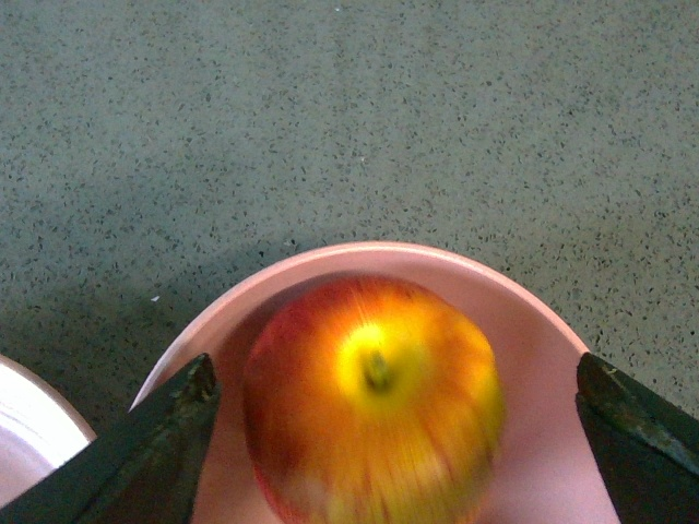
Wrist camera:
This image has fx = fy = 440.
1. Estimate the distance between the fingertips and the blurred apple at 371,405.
1.1 cm
